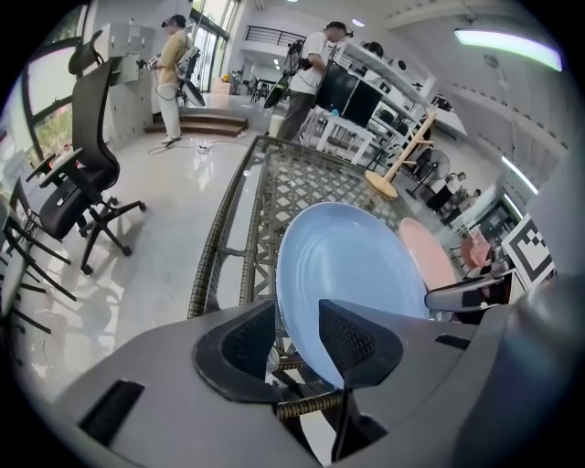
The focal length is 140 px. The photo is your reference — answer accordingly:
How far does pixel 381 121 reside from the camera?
170.2cm

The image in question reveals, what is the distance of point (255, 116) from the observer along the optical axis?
2.348 m

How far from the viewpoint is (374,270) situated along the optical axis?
0.565 feet

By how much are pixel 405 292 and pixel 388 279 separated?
3.3 cm

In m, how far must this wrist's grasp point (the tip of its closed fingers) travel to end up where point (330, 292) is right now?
0.045

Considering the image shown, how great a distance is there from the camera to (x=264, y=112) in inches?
103.02

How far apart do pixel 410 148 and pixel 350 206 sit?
0.443 metres

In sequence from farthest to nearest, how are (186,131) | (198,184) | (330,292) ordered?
(186,131) → (198,184) → (330,292)

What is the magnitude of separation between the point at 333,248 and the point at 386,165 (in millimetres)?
2537

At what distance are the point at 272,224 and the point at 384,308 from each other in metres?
0.204

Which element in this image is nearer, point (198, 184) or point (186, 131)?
point (198, 184)

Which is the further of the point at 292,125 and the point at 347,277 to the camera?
the point at 292,125

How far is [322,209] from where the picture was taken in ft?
0.555

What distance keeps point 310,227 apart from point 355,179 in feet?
1.293

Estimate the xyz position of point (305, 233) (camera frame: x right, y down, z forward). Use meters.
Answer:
(0.010, 0.001, 0.155)

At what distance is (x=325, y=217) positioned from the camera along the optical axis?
17.5 centimetres

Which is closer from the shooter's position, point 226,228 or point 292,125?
point 226,228

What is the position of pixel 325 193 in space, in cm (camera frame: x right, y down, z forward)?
(7.2, -9.8, 33.2)

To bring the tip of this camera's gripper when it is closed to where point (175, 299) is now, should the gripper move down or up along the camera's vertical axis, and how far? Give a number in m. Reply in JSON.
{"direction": "down", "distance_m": 0.293}

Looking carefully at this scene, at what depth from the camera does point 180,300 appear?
550 millimetres

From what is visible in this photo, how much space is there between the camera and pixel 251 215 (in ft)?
0.718

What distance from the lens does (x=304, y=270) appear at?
14.5 cm

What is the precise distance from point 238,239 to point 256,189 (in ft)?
0.383

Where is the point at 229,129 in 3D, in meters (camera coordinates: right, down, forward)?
(-1.034, -1.604, 1.723)

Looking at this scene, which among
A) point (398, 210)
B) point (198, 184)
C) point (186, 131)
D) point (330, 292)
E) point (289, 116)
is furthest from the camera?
point (186, 131)

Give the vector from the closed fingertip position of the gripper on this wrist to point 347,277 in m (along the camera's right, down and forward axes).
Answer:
(0.053, 0.000, 0.046)

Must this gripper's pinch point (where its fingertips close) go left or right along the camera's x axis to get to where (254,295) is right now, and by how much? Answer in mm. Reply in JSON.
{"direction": "left", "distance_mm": 57}
